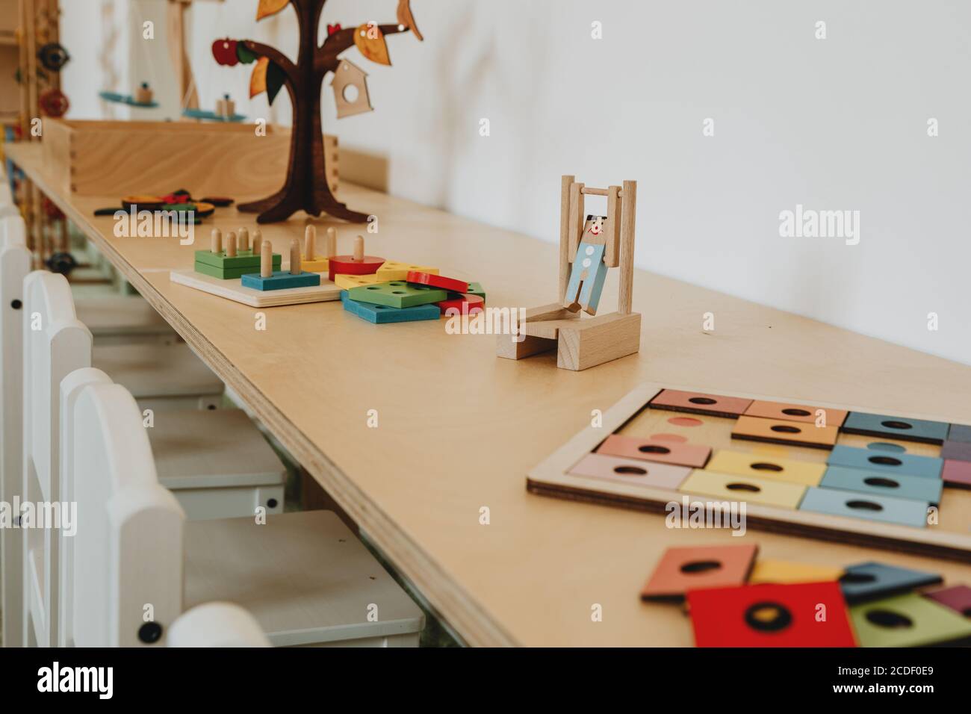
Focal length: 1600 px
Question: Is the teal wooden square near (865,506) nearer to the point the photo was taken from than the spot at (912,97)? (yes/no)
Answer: Yes.

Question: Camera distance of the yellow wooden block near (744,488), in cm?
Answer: 74 cm.

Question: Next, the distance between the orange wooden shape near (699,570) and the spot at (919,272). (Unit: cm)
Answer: 44 cm.

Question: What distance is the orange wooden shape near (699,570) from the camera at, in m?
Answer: 0.66 m.

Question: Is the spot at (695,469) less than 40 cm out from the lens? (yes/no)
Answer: No.

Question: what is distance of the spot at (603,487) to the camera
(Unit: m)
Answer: 0.73 m.

